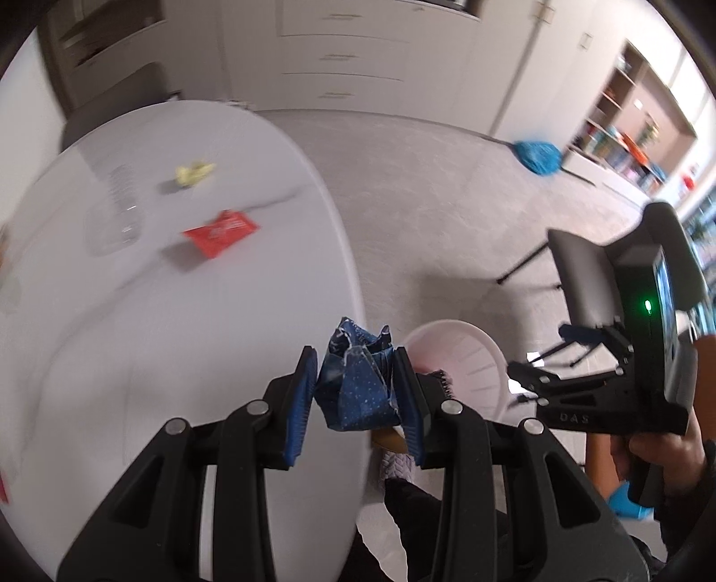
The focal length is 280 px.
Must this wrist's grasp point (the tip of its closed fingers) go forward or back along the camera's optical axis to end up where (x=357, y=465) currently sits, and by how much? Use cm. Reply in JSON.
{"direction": "forward", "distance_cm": 7.1}

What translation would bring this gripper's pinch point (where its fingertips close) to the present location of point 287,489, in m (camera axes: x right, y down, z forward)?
(-0.055, 0.134, 0.056)

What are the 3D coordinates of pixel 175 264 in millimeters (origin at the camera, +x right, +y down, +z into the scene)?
(-202, -30, 267)

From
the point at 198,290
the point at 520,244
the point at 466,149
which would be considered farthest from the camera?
the point at 466,149

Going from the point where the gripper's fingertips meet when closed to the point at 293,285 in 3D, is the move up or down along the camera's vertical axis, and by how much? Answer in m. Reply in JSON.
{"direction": "up", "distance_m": 0.041}

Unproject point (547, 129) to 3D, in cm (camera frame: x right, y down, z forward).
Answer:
(156.6, -130.2, 151.6)

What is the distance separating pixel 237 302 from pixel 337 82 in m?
1.835

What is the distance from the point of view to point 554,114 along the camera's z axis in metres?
1.370

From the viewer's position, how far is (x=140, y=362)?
216 millimetres

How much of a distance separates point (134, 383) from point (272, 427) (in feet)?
0.815

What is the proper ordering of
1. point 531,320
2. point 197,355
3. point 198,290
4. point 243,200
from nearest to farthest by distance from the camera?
point 197,355 → point 198,290 → point 243,200 → point 531,320

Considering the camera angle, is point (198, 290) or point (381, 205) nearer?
point (198, 290)

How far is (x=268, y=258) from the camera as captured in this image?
279 millimetres

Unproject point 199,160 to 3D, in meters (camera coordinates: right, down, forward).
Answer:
(-0.238, -0.204, 0.347)

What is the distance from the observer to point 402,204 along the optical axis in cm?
133.2

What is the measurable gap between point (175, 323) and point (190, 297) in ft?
0.105

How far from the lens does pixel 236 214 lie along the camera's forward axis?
0.280 m

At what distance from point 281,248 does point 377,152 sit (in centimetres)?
147.4

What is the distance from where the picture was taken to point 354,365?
97 millimetres

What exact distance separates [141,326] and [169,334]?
0.142ft

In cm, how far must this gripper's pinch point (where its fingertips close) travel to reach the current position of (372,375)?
3.5

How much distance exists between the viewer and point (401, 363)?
4.09 inches

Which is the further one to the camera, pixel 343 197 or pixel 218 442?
pixel 343 197

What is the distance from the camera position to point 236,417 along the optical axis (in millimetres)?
69

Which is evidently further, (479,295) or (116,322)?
(479,295)

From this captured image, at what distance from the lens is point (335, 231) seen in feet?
0.985

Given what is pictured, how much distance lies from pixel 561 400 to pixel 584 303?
2.666ft
